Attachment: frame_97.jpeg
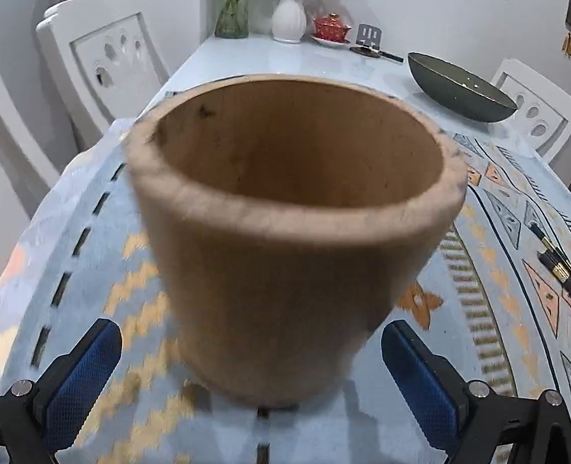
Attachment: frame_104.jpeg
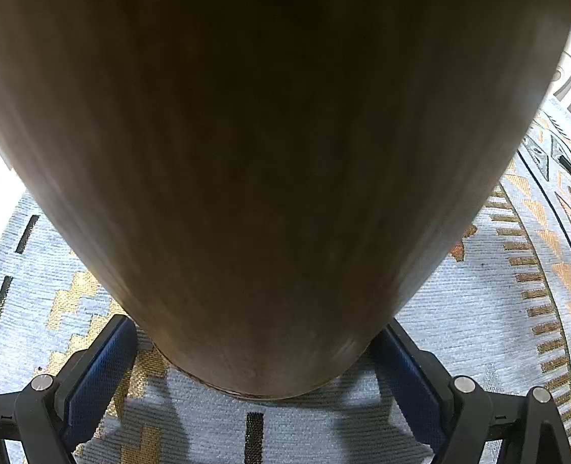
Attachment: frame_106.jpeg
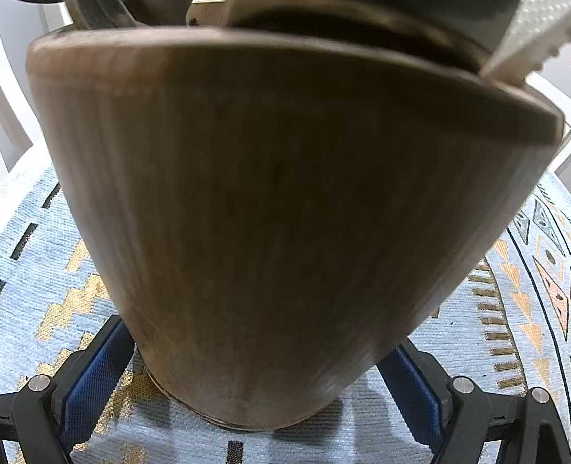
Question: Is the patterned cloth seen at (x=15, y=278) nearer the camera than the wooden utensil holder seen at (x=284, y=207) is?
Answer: No.

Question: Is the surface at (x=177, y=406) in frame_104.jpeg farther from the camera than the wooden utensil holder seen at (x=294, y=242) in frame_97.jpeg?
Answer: Yes.

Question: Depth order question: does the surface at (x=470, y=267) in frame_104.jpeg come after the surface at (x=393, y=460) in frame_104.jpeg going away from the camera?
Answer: Yes.

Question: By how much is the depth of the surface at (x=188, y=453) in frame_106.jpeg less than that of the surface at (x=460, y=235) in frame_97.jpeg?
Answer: 16.1 centimetres.

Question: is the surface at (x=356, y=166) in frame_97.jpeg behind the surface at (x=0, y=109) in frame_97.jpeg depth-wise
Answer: No.

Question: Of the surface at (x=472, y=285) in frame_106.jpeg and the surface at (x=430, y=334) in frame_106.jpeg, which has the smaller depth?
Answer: The surface at (x=430, y=334) in frame_106.jpeg.

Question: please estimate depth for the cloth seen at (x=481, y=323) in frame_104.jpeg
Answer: Approx. 11.0 centimetres.

